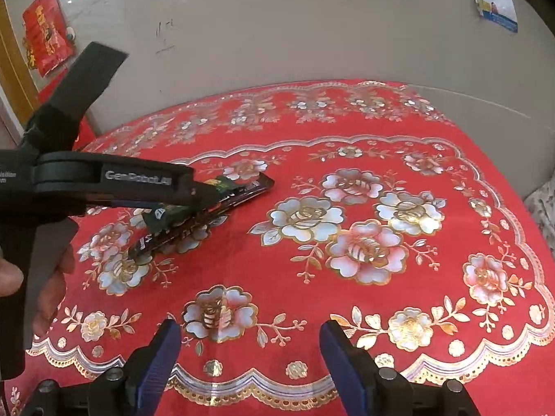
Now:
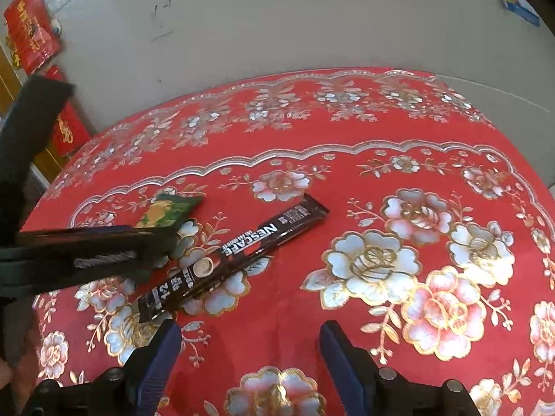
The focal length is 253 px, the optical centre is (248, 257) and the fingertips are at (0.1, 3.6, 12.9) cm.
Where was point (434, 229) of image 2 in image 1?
[364, 195]
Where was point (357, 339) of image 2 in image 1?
[285, 266]
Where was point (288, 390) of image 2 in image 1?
[229, 300]
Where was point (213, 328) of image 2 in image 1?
[181, 261]
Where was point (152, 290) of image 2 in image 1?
[140, 239]
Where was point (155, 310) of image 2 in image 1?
[140, 251]
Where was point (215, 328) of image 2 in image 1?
[182, 261]
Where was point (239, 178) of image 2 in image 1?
[215, 165]
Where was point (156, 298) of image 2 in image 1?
[142, 243]
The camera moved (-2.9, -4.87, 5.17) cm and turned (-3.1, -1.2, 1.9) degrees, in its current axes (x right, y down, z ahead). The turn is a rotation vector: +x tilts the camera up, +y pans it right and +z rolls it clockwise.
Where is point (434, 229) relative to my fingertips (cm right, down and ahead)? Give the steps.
Same point in image 1: (364, 195)
Lens distortion: too large to triangulate
Estimated depth ≈ 14.3 cm
Right of the camera ≈ 13.2 cm
Down from the camera ≈ -2.0 cm
From the fingertips = (right, down, depth) − fingertips = (13.2, -2.0, 14.3) − (0.1, 3.6, 12.9) = (13.1, -5.6, 1.4) cm
If I closed now, would that point be between the fingertips? no
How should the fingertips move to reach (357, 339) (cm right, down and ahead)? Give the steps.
Same point in image 1: (285, 266)
Lens distortion: too large to triangulate
Estimated depth ≈ 12.3 cm
Right of the camera ≈ 6.0 cm
Down from the camera ≈ 4.5 cm
From the fingertips = (right, down, depth) − fingertips = (6.0, 4.5, 12.3) − (0.1, 3.6, 12.9) = (5.9, 0.9, -0.6) cm
If I closed now, would that point be between the fingertips? no
